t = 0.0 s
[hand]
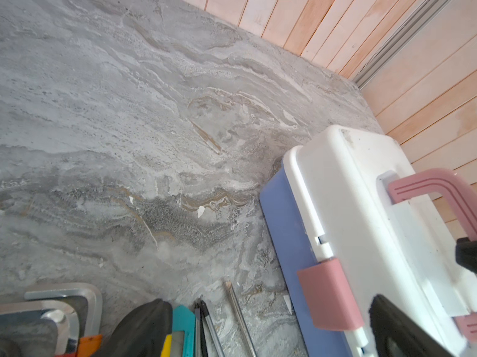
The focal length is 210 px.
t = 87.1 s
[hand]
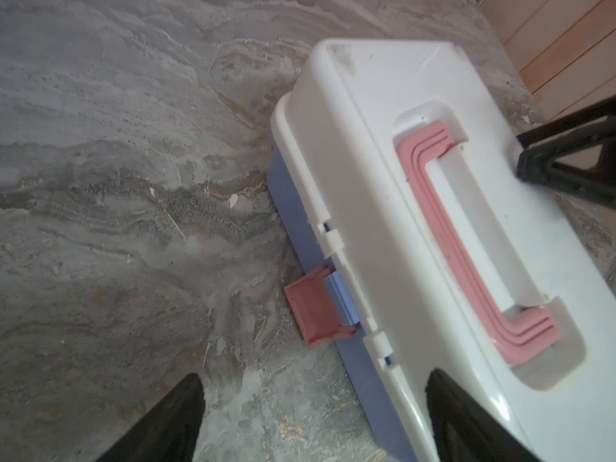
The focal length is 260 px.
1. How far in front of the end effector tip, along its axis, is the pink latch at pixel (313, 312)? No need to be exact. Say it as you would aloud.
Nine centimetres
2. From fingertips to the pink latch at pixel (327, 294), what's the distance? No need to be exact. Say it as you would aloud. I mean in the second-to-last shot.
Ten centimetres
